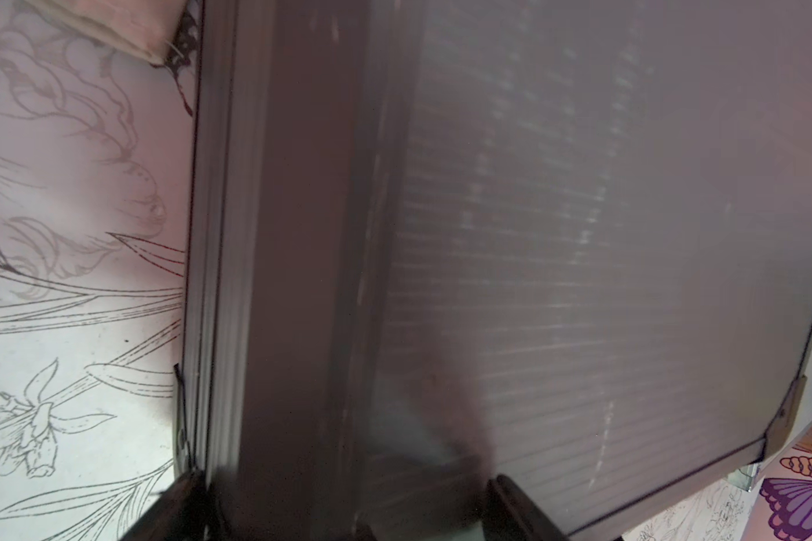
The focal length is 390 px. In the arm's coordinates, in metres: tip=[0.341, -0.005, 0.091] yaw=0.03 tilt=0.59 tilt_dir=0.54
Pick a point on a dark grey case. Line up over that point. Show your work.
Dark grey case: pixel (593, 206)
Where the gripper would land: (349, 495)
Offset right in the image ≈ 0.056 m
Offset up in the image ≈ 0.065 m
Image right, in the arm's axes = (cos(yaw), sin(yaw)) = (cos(0.03), sin(0.03)) = (1.000, 0.030)
Image up, in the arm's axes = (-sin(yaw), cos(yaw)) = (-0.030, 1.000)
Move = offset right * image right + offset up * image up = 0.056 * (1.000, 0.030) + 0.065 * (-0.030, 1.000) = (0.054, 0.067) m
New position = tip + move = (0.341, -0.005) + (0.054, 0.067) = (0.395, 0.062) m
Length of the move = sqrt(0.054^2 + 0.067^2) = 0.086 m
Lined up before the move (within 0.02 m)? 0.086 >= 0.02, so no
